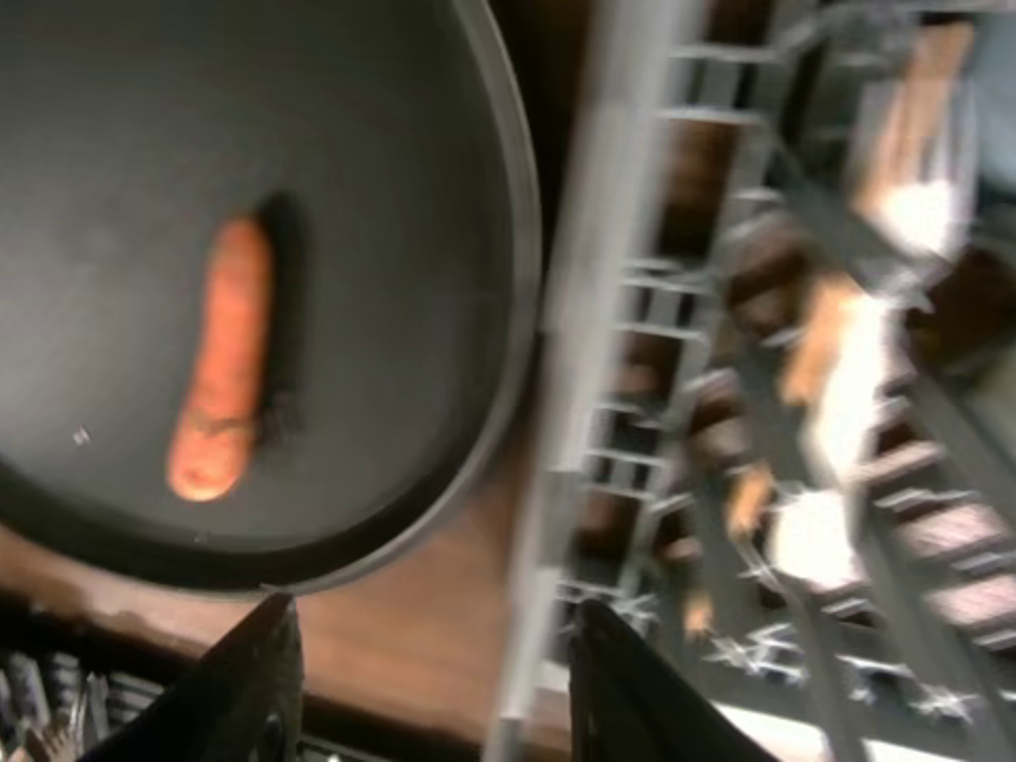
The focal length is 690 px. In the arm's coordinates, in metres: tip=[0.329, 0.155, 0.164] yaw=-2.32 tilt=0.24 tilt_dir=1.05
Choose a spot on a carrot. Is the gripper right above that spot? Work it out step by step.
Carrot: pixel (212, 437)
Going straight down, the gripper lands at: (537, 276)
Gap right in the picture ≈ -0.126 m
Gap up in the picture ≈ -0.076 m
Picture right, in the arm's axes = (cos(yaw), sin(yaw)) = (cos(-2.32), sin(-2.32)) = (-0.681, -0.732)
Picture up, in the arm's axes = (-sin(yaw), cos(yaw)) = (0.732, -0.681)
Move = gap right × picture right + gap up × picture up = -0.126 × (-0.681, -0.732) + (-0.076) × (0.732, -0.681) = (0.030, 0.144) m
New position = tip + move = (0.329, 0.155) + (0.030, 0.144) = (0.359, 0.299) m
Distance to move = √(0.030² + 0.144²) = 0.147 m
Lined up (within 0.02 m)? 0.147 ≥ 0.02, so no
